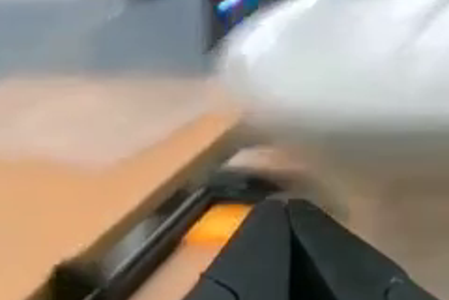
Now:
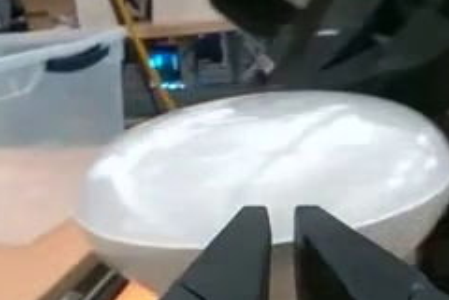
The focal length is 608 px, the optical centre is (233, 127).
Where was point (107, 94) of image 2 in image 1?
[189, 26]
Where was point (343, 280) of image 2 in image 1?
on the gripper
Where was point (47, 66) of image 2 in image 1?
out of view
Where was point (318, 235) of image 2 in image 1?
on the gripper
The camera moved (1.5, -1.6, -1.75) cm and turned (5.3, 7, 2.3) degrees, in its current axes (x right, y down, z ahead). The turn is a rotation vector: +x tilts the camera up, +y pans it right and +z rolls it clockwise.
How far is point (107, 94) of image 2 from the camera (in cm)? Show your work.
Match in image 1: (189, 26)
Lens distortion: small
Without the rotation = (189, 26) rotated by (-5.3, -7, -2.3) degrees = (111, 85)
Shift in y = 85 − 94 = -9 px, too small to triangulate
Depth by eye ≈ 97.5 cm
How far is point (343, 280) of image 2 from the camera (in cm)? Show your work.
Match in image 1: it moves with the camera, so can't triangulate
Depth by eye ≈ 7.5 cm
